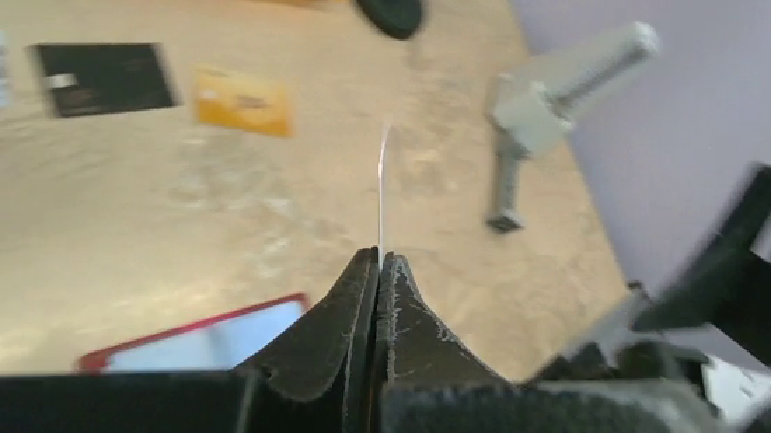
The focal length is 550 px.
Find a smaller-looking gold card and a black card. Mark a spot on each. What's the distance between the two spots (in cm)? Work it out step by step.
Smaller-looking gold card: pixel (232, 101), depth ≈ 44.1 cm
Black card: pixel (89, 80), depth ≈ 36.7 cm
Offset in the image plane ≈ 7.3 cm
Depth offset = 44.1 − 36.7 = 7.4 cm
Total distance = √(offset in the image plane² + depth offset²) = √(7.3² + 7.4²) = 10.4 cm
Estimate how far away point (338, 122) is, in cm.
51.6
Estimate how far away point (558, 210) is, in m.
0.75
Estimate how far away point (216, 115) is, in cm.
42.6
